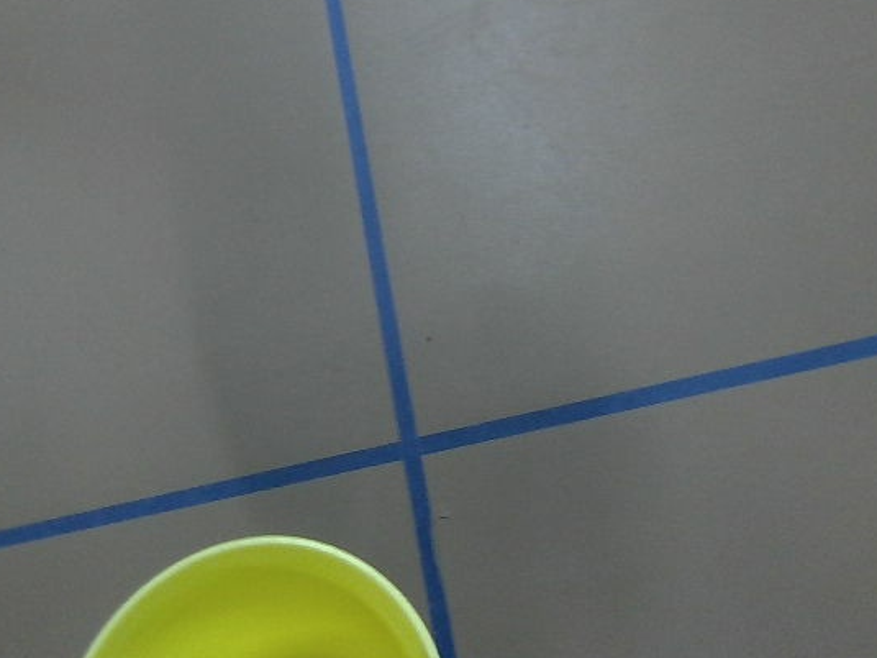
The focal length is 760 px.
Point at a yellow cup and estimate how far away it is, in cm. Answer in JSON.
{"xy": [264, 616], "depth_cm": 21.1}
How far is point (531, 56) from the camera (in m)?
0.456
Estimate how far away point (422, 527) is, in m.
0.398
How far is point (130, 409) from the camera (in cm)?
44.8
